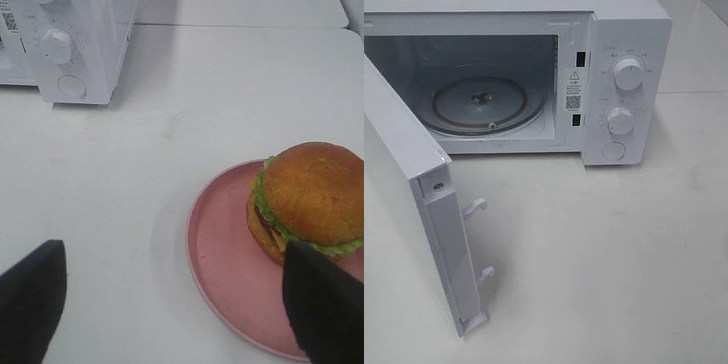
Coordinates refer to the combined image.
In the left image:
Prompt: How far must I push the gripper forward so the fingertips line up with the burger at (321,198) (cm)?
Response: 17.3 cm.

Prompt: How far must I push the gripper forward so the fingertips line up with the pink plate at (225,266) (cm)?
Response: 20.7 cm.

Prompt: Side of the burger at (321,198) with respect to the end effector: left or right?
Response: Right.

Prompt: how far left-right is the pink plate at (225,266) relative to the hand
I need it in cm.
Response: Right: 5.2 cm.

